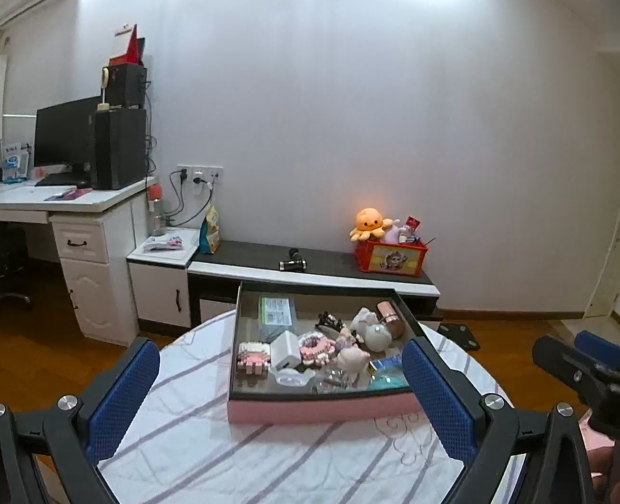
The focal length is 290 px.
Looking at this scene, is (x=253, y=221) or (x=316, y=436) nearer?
(x=316, y=436)

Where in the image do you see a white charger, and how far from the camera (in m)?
(286, 348), 0.373 m

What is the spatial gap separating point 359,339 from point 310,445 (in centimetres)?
18.1

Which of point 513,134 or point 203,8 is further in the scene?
point 513,134

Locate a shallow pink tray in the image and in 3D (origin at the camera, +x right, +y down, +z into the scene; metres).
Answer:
[323,410], at (0.019, 0.178, 0.298)

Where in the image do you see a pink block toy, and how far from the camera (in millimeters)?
[253, 358], 360 millimeters

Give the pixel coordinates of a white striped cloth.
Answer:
(266, 466)

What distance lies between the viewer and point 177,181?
4.523ft

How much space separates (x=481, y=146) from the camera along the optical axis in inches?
55.40

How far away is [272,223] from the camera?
1.517 meters

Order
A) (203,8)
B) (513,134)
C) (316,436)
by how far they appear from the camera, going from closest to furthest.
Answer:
(316,436) < (203,8) < (513,134)

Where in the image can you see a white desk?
[23, 198]

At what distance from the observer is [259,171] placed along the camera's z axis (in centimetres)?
141.0

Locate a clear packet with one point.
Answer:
[277,315]

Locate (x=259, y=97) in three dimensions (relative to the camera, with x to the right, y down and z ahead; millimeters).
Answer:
(-230, -744, 1264)

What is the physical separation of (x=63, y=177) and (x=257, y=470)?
1.703m

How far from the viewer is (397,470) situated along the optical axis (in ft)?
0.831

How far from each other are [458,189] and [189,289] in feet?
4.978

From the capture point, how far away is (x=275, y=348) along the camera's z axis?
0.380 m

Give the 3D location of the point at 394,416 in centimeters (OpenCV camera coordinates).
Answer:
(11.5, 21.1, 32.9)

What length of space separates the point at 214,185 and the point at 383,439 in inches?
54.53

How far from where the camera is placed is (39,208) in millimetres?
841

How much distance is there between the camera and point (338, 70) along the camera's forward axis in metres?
1.233
